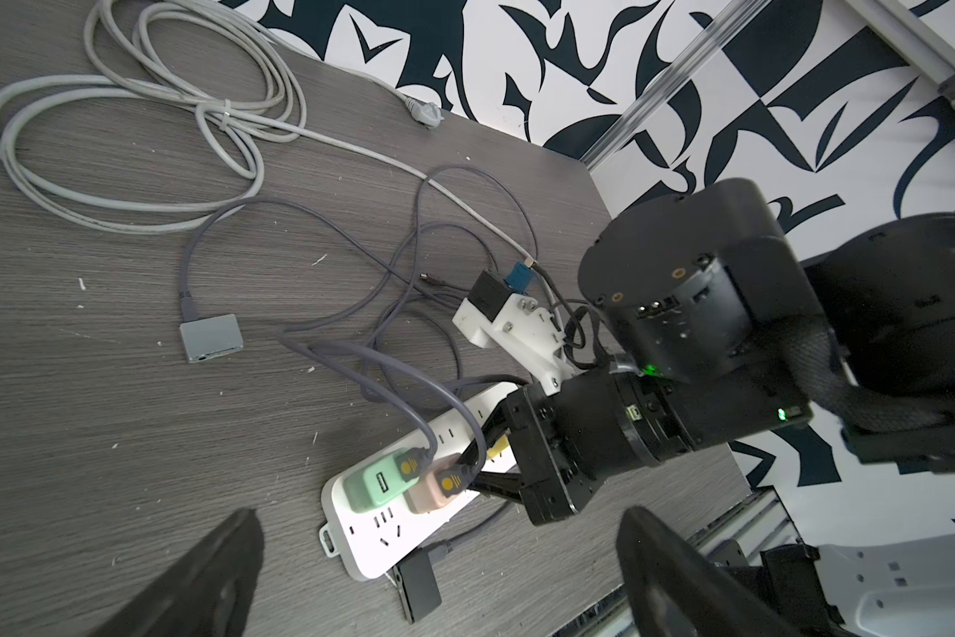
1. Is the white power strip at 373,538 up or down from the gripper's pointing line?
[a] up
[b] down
b
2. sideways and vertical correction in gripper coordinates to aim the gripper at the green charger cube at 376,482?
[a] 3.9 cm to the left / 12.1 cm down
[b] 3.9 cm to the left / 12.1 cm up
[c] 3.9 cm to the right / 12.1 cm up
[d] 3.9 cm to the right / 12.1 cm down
a
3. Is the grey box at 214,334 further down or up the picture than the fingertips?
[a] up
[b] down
a
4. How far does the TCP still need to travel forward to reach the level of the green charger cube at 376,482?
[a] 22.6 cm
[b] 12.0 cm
b
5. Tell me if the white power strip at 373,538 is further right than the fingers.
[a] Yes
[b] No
b
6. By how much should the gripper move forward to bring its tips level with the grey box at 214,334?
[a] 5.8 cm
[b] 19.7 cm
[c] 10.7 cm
b
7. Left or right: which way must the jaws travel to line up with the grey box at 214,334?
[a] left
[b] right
a
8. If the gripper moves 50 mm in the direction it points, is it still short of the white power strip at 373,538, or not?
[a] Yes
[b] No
a
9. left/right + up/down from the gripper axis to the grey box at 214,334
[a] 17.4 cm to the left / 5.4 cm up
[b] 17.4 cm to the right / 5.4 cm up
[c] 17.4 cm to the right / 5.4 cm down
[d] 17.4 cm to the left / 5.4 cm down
d
